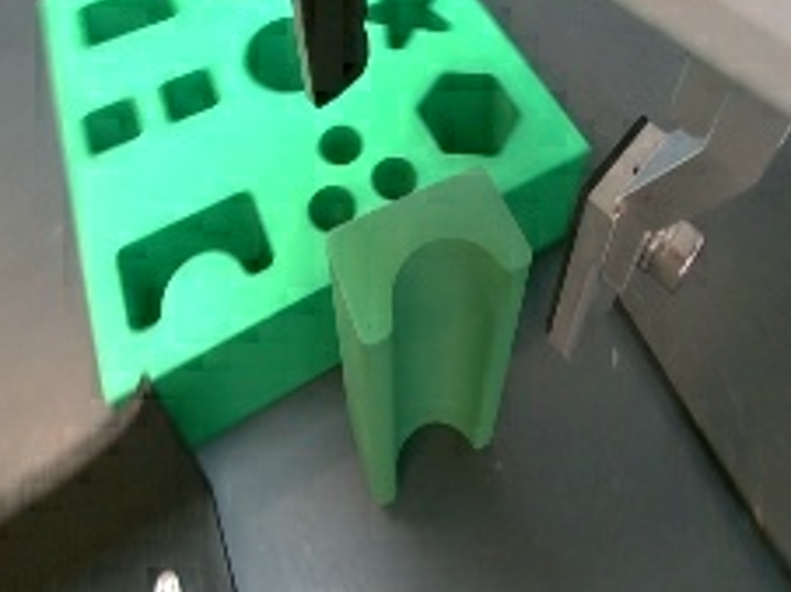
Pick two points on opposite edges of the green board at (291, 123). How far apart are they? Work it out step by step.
Real size ≈ 22.7 cm
Edges: (80, 244), (484, 14)
Apparent size = sqrt((484 - 80)^2 + (244 - 14)^2) = 465 px
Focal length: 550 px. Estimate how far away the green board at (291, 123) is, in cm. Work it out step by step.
Distance from the camera = focal length * real size / apparent size = 550 * 22.7 / 465 = 26.8 cm
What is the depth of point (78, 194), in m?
0.249
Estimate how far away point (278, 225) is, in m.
0.242
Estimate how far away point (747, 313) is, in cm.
23.8
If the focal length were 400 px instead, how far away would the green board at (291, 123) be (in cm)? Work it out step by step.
Distance from the camera = focal length * real size / apparent size = 400 * 22.7 / 465 = 19.5 cm
